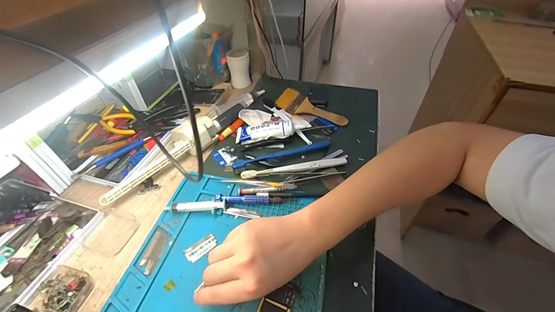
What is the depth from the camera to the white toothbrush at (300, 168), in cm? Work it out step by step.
Opposite edges: (240, 176), (346, 160)
True size across the view: about 18.6 cm
Size in the image = sqrt((346 - 240)^2 + (176 - 160)^2) = 107 px
Focal length: about 250 px
Depth = focal length * true size / size in the image = 250 * 18.6 / 107 = 43.5 cm
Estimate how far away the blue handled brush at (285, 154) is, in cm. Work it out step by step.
Opposite edges: (231, 167), (330, 142)
True size across the view: about 18.7 cm
Size in the image = sqrt((330 - 231)^2 + (167 - 142)^2) = 102 px
Depth = focal length * true size / size in the image = 250 * 18.7 / 102 = 45.8 cm
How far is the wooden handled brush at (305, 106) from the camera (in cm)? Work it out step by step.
Opposite edges: (282, 92), (346, 125)
True size across the view: about 15.6 cm
Size in the image = sqrt((346 - 282)^2 + (125 - 92)^2) = 72 px
Depth = focal length * true size / size in the image = 250 * 15.6 / 72 = 54.2 cm
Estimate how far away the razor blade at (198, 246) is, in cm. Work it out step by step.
Opposite edges: (186, 258), (216, 238)
True size across the view: about 4.9 cm
Size in the image = sqrt((216 - 186)^2 + (258 - 238)^2) = 36 px
Depth = focal length * true size / size in the image = 250 * 4.9 / 36 = 34.0 cm
